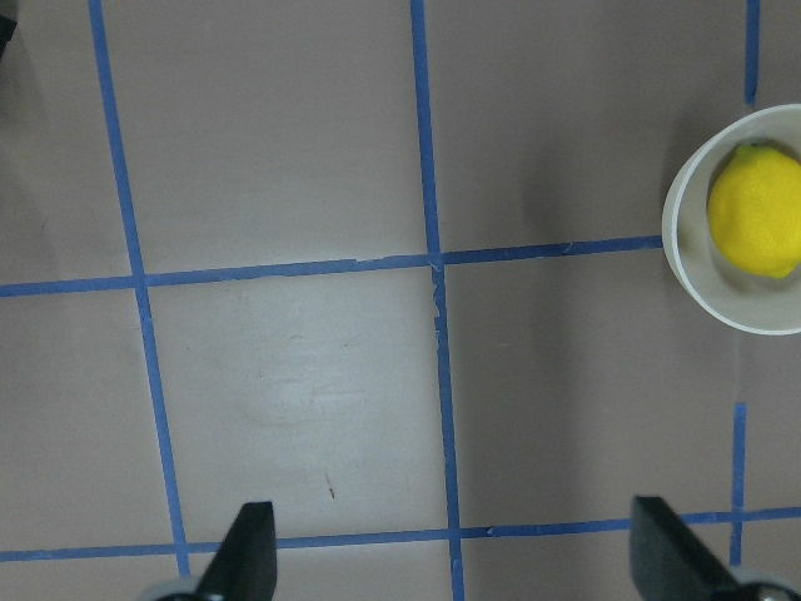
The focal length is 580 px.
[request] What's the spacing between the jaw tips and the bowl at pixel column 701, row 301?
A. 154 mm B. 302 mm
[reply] B
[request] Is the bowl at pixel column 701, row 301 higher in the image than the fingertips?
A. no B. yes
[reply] B
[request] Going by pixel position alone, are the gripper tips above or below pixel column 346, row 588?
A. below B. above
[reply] B
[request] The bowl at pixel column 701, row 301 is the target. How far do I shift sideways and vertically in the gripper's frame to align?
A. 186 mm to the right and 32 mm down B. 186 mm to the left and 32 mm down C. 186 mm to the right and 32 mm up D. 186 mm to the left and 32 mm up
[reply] C
